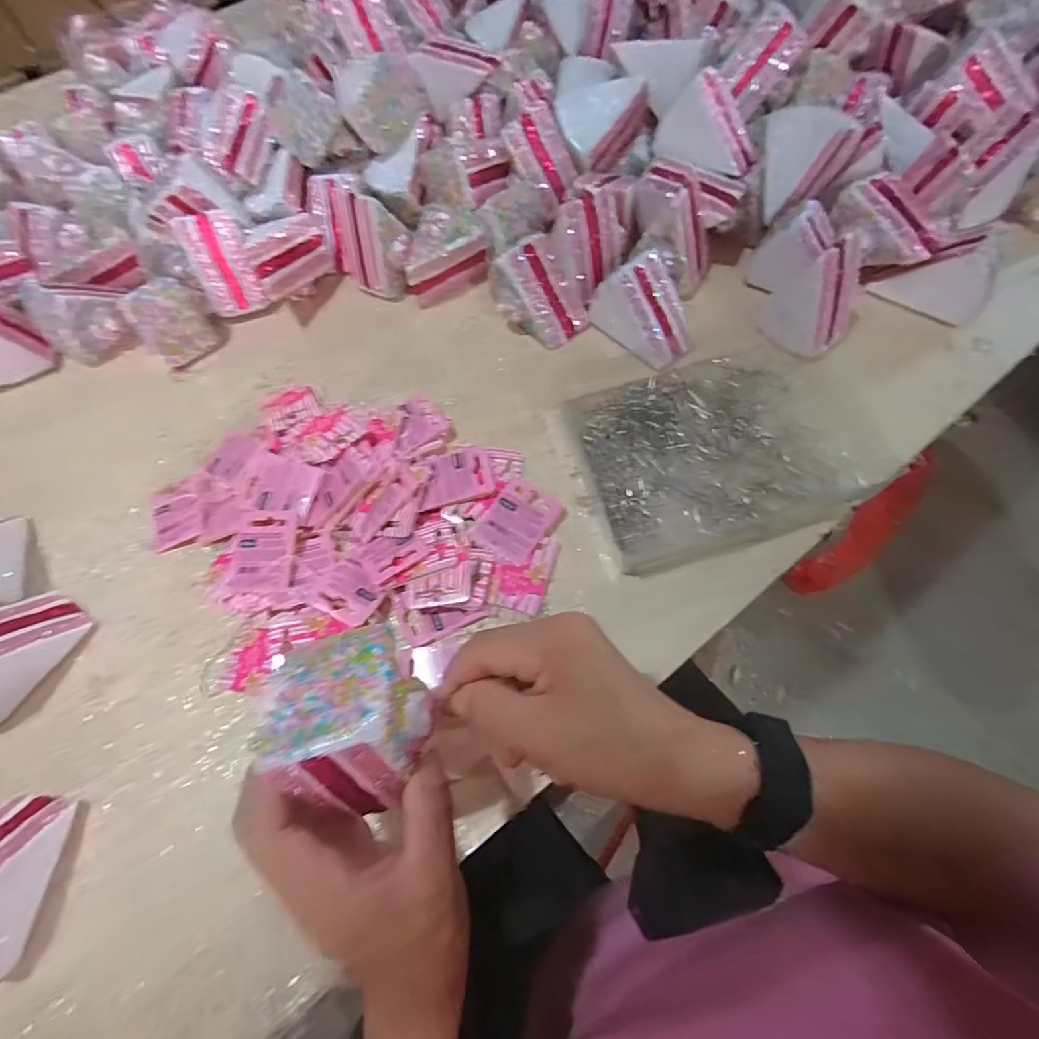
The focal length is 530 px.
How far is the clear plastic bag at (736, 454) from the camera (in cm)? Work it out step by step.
Edges: (589, 489), (827, 419)
Actual size ≈ 20.0 cm
Apparent size = √((827 - 589)² + (489 - 419)²) = 248 px
Distance from the camera = focal length · actual size / apparent size = 530 · 20.0 / 248 = 42.7 cm
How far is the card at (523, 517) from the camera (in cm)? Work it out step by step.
Edges: (547, 496), (495, 559)
Actual size ≈ 6.3 cm
Apparent size = √((547 - 495)² + (559 - 496)²) = 82 px
Distance from the camera = focal length · actual size / apparent size = 530 · 6.3 / 82 = 40.7 cm
